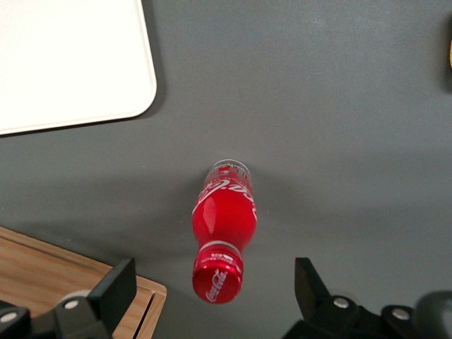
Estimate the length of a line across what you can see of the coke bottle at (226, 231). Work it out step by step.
True span ≈ 4.4 cm
Endpoints: (193, 231), (253, 231)
Apparent span = 253 − 193 = 60 px
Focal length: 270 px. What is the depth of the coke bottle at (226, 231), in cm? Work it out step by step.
Depth = focal length × true span / apparent span = 270 × 4.4 / 60 = 19.8 cm
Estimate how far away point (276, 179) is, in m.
0.319
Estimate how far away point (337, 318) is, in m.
0.086
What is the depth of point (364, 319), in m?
0.092
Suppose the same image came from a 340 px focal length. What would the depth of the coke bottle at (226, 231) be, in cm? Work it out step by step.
Depth = focal length × true span / apparent span = 340 × 4.4 / 60 = 24.9 cm
